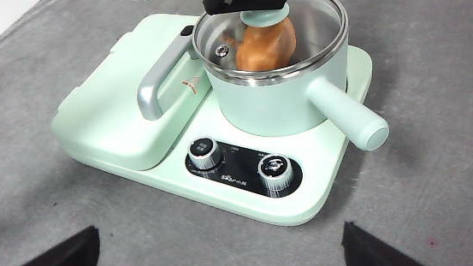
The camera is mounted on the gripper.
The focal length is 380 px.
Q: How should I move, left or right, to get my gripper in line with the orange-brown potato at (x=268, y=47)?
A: Right.
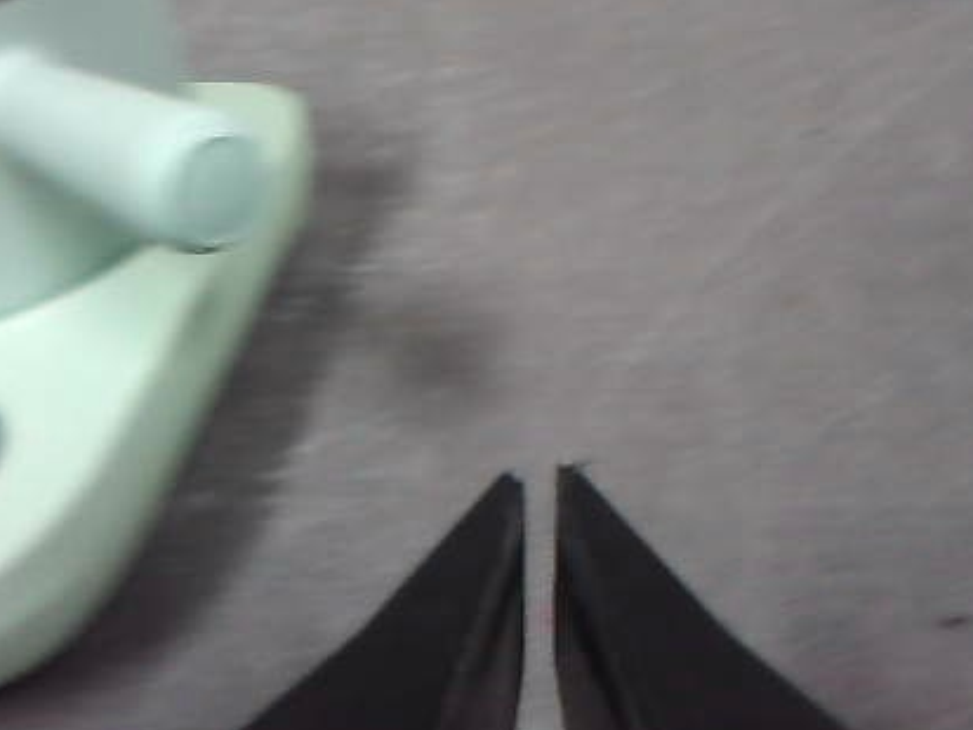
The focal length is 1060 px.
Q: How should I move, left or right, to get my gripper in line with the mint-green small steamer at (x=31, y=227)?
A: Left.
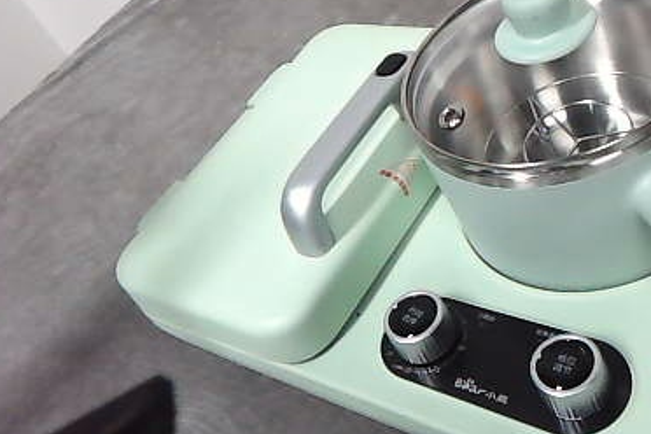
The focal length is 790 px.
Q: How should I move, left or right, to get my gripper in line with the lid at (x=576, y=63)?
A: Right.
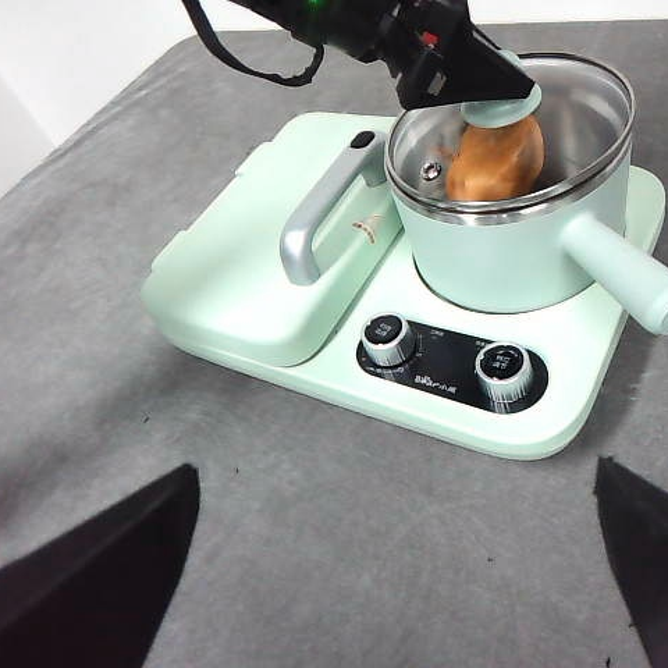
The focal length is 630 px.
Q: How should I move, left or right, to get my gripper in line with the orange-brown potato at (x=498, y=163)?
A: Right.
